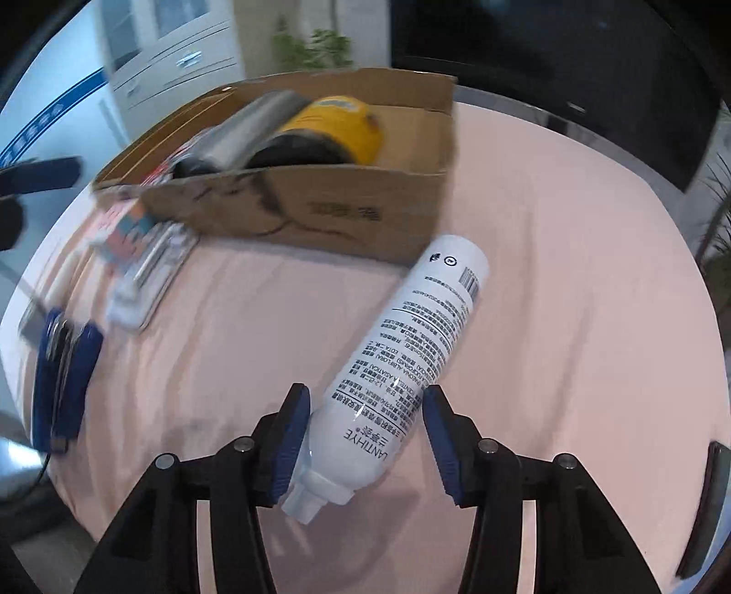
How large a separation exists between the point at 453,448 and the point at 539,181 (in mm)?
325

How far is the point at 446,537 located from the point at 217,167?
0.316 meters

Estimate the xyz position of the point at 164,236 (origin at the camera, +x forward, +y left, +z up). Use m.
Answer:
(0.213, 0.192, 0.075)

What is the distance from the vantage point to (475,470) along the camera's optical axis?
69 mm

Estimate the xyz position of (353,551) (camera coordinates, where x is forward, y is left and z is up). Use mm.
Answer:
(115, 6, -132)

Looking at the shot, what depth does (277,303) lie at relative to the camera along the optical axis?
188 millimetres

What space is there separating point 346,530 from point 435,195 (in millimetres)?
192

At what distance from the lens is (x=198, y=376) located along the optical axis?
16.3cm

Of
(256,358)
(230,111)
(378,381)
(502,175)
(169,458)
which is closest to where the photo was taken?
(169,458)

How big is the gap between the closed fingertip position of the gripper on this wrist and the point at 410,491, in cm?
6.6

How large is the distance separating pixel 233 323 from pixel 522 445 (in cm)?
20.5

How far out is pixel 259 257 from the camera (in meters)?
0.206

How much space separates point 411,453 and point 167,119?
0.607 metres

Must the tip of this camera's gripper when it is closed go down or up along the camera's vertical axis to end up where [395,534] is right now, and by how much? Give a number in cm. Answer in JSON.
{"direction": "down", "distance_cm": 8.5}

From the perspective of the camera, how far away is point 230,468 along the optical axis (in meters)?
0.064

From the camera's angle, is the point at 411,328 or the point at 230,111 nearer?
the point at 411,328

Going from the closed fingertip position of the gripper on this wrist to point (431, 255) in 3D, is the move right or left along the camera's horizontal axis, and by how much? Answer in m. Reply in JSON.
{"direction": "right", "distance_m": 0.039}

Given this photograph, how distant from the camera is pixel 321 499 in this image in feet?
0.368

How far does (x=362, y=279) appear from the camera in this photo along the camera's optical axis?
0.642 ft

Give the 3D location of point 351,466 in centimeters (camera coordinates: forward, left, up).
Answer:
(11.1, 0.6, -6.7)

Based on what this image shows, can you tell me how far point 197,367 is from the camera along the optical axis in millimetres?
166

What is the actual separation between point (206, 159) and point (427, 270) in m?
0.209

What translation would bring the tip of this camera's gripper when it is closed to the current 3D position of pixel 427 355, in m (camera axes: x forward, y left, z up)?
(0.002, -0.029, 0.017)

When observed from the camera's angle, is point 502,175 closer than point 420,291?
No

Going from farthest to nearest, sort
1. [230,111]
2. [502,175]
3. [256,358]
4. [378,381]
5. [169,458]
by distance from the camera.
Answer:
[230,111]
[502,175]
[256,358]
[378,381]
[169,458]

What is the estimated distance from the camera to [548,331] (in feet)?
0.557

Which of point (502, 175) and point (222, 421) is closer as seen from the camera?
point (222, 421)
